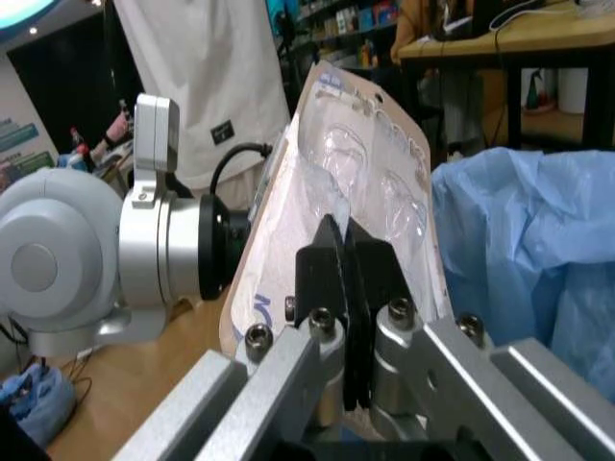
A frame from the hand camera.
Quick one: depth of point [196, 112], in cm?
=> 72.0
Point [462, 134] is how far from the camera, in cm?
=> 164.8
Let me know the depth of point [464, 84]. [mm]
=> 1565
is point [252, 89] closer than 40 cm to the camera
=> Nope
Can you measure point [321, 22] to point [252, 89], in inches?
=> 120.9
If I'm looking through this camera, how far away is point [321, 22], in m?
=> 3.397
